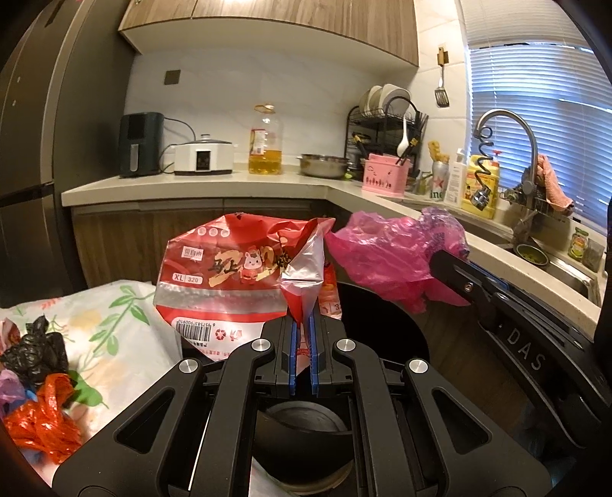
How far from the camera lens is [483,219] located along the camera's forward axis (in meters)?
0.639

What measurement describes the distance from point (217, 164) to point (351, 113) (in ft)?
2.839

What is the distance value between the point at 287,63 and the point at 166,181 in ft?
3.158

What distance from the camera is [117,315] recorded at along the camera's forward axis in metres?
0.278

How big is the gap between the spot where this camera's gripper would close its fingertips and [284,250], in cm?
3.9

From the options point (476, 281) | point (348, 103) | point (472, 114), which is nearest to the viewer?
point (476, 281)

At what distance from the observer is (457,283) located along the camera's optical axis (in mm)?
108

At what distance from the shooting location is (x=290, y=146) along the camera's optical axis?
1.219 meters

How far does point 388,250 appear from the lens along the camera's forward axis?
133mm

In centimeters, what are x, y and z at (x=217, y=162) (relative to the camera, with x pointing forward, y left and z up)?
(85.9, 34.7, 33.0)

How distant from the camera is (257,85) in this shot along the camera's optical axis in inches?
40.75

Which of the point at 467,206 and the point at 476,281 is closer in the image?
the point at 476,281

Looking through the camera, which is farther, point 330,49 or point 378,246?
point 330,49

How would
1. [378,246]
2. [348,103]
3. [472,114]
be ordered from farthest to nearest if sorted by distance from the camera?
[348,103]
[472,114]
[378,246]

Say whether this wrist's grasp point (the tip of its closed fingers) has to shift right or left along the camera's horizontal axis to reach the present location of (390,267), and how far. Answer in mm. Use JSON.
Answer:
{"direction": "right", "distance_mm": 54}

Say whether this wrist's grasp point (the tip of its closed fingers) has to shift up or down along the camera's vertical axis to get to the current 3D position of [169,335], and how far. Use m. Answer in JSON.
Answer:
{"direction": "down", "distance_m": 0.117}

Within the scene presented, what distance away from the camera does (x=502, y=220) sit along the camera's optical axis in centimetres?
61.6

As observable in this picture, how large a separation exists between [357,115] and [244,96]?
0.640 metres

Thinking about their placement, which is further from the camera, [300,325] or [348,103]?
[348,103]

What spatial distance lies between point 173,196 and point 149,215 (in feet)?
0.370

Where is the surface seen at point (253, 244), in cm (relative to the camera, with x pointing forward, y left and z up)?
(16.0, 3.5, 0.0)

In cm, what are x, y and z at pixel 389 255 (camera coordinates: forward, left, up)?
(13.4, -5.2, -0.7)

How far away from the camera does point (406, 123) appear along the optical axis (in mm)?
861

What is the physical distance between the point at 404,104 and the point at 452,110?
249mm

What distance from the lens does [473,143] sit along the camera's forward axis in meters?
0.735

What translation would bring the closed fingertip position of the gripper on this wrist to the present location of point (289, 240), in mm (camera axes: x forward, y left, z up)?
(23, 9, 37)

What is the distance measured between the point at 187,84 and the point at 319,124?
78.9cm
